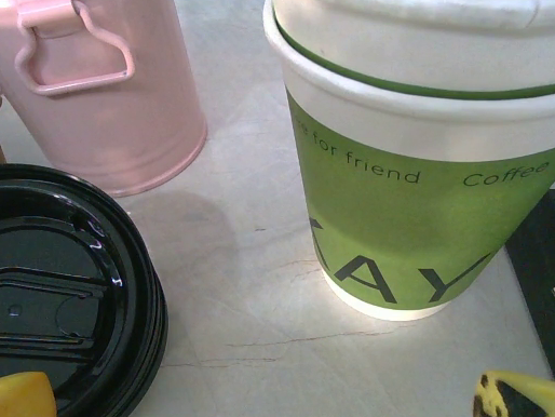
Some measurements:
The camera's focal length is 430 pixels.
Question: Would the black lid at pixel 37,280 need a longer hook than the lidless green cup at pixel 420,184 to pull it in to the camera?
Answer: yes

Question: If the lidless green cup at pixel 420,184 is towed to the left on screen, is it being pulled toward the black lid at pixel 37,280?
Answer: yes

Question: To centre the black lid at pixel 37,280 in a zoomed-in view, which direction should the image itself be dragged, left or right?
Answer: right

Question: Towing the lidless green cup at pixel 420,184 and the black lid at pixel 37,280 away from the lens together, is the lidless green cup at pixel 420,184 the trailing one?
Answer: yes

Question: Is a leftward sweep from the image centre the one that risks meeting the lidless green cup at pixel 420,184?
Answer: no

